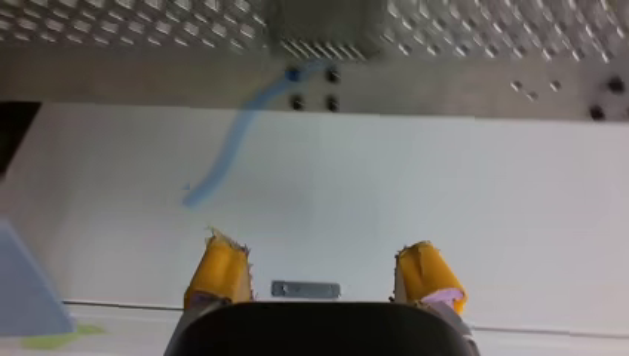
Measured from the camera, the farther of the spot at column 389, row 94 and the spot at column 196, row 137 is the spot at column 196, row 137.
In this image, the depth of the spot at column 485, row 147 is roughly 591 millimeters.
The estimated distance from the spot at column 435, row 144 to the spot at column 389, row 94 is 275 millimeters.
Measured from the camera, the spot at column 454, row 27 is 289 millimeters away.
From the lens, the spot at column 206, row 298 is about 99 millimeters away.
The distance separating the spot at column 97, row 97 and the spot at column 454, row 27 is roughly 271 millimeters.
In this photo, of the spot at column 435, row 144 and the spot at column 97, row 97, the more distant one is the spot at column 435, row 144.
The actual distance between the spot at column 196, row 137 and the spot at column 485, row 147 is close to 372 millimeters.
